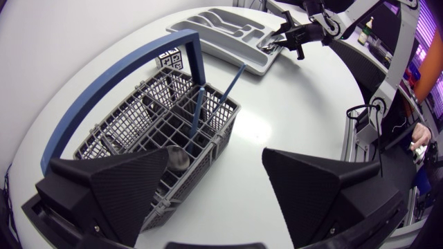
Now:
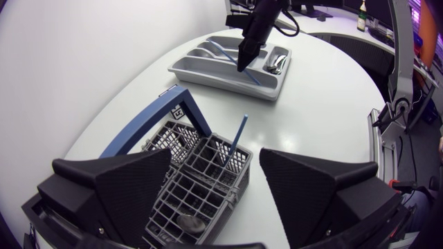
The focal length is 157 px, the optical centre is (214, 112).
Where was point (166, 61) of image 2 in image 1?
[164, 22]
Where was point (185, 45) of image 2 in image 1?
[186, 12]
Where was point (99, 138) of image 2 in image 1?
[85, 86]
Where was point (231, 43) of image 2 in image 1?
[231, 18]
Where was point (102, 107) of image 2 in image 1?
[92, 57]
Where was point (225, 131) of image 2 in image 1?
hidden
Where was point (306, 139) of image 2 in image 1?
[285, 116]
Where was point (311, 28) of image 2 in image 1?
hidden
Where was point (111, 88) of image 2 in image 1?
[105, 39]
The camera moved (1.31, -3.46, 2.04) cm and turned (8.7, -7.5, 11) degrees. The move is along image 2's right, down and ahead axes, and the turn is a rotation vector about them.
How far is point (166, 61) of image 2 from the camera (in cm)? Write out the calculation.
In image 1: (164, 22)
Lens distortion: too large to triangulate
Estimated depth ≈ 67.6 cm
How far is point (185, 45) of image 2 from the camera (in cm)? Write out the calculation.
In image 1: (186, 12)
Lens distortion: too large to triangulate
Estimated depth ≈ 75.5 cm
